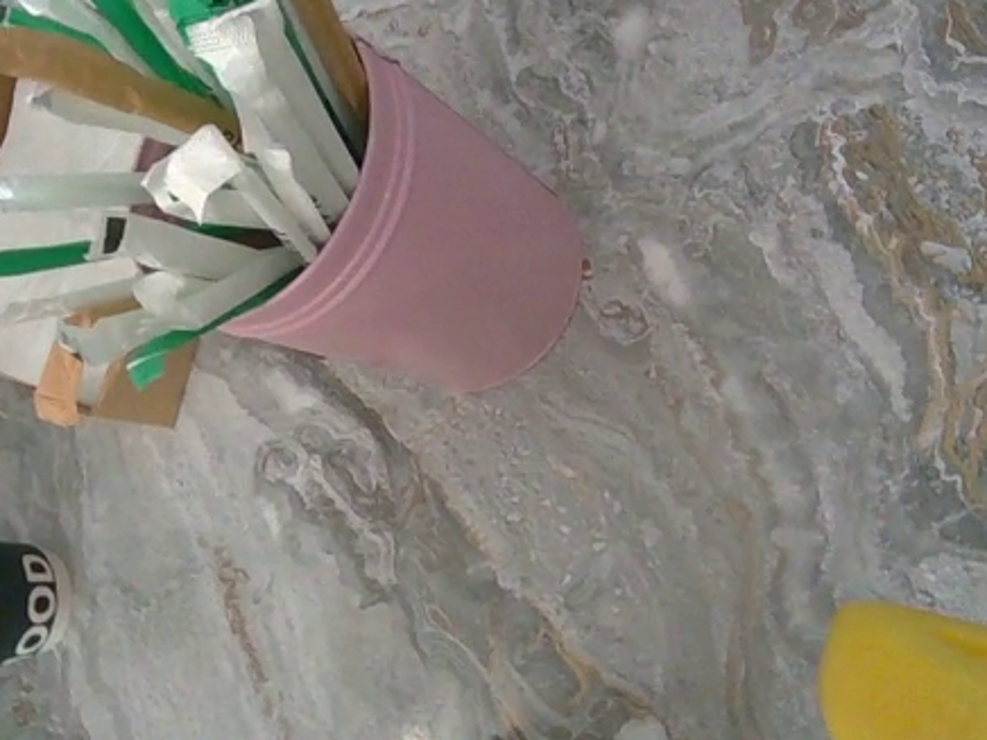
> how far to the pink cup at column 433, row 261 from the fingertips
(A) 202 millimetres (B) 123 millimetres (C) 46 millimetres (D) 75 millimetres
(A) 202 millimetres
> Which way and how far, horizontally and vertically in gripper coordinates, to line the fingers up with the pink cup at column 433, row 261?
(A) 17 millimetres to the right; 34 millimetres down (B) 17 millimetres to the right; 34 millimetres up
(A) 17 millimetres to the right; 34 millimetres down
